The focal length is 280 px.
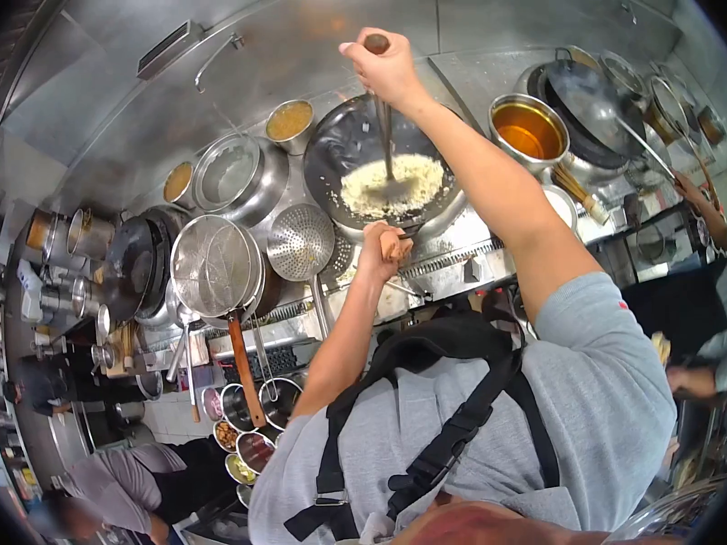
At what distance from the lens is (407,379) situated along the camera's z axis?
0.945 ft

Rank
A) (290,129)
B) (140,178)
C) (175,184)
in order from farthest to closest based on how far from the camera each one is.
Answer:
(140,178)
(175,184)
(290,129)

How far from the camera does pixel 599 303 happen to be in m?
0.193

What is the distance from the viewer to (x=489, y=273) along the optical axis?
2.328 ft

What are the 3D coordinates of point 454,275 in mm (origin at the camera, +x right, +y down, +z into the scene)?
(244, 10, 723)

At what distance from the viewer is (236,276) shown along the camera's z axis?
725 millimetres

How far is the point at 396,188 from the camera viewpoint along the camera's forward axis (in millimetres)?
628

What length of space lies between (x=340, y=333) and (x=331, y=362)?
0.180ft

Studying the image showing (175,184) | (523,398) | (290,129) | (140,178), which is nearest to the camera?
(523,398)

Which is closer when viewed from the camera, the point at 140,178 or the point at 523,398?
the point at 523,398

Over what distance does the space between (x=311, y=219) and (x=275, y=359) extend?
3.456 feet

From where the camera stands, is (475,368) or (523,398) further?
(475,368)

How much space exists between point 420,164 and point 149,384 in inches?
73.72

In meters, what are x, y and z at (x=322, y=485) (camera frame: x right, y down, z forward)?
(-0.034, 0.186, 0.189)

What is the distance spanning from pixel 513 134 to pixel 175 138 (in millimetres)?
1506

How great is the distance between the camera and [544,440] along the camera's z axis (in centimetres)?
13.8

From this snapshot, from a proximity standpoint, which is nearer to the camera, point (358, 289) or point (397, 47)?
point (397, 47)

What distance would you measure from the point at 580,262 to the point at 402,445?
25.7 cm

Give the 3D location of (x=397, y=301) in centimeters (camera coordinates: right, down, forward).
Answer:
(8.8, 7.6, 71.7)

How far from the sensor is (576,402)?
0.145 meters

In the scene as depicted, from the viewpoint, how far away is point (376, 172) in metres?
0.693

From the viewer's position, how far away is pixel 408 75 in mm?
260

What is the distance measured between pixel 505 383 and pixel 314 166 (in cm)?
68.9
